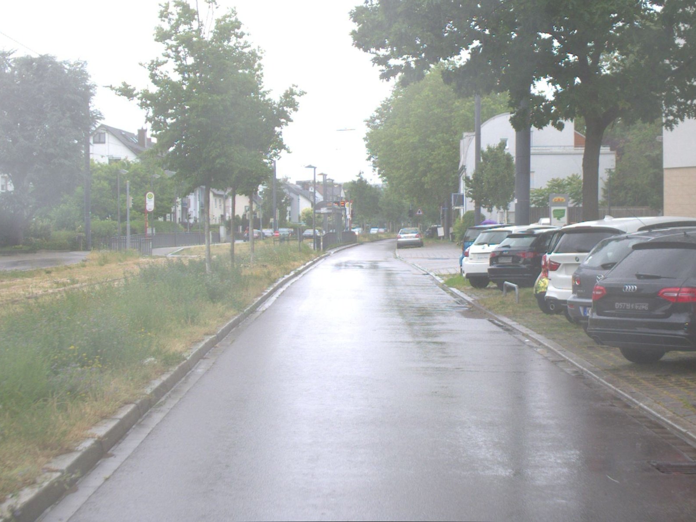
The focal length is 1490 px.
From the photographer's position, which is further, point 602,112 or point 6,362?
point 602,112

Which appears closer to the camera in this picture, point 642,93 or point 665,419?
point 665,419

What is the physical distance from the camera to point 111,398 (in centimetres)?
1134

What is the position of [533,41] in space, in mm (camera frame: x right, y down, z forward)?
(3630, -4251, 29053)

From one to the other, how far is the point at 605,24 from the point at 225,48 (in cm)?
799

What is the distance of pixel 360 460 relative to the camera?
10.1m

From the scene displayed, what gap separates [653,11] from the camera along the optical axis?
31.5 meters

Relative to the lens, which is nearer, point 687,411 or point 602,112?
point 687,411

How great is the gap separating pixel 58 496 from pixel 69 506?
0.60 feet

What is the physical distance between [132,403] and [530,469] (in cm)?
329

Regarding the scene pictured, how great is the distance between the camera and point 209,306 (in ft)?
75.1

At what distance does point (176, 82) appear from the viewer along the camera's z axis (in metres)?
28.5

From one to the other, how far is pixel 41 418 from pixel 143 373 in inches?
147

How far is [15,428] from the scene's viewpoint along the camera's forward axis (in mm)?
9314

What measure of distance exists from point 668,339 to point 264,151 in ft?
72.1

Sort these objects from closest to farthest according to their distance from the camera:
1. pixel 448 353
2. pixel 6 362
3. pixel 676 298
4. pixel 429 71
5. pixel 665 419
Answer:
pixel 6 362, pixel 665 419, pixel 676 298, pixel 448 353, pixel 429 71

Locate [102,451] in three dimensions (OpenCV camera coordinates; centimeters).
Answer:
(-153, 118, 928)

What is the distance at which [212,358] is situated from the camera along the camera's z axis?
16.8 metres

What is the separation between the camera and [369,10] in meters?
29.8

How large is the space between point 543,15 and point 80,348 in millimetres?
15347

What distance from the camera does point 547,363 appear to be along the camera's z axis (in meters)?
17.1

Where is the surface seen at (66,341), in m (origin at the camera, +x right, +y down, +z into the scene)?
(-2.28, 0.65, 12.11)

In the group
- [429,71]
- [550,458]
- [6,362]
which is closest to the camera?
[550,458]
